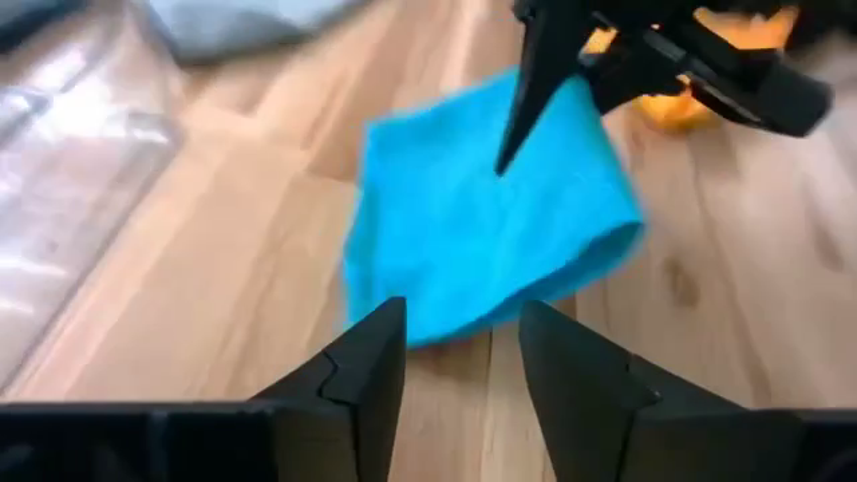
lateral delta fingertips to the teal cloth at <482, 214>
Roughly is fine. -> 2 centimeters to the right.
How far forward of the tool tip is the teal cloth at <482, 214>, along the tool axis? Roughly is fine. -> About 14 centimeters.
